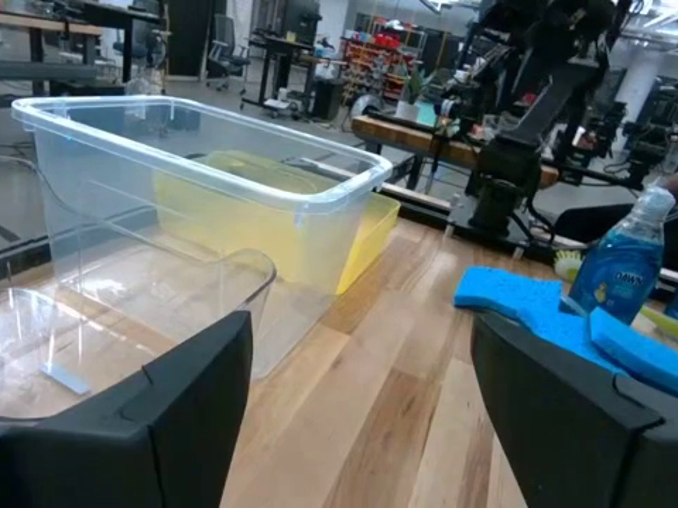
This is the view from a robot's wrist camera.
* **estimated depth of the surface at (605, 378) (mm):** 74
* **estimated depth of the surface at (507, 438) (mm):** 90
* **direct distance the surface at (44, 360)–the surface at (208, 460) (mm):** 298
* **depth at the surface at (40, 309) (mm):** 356
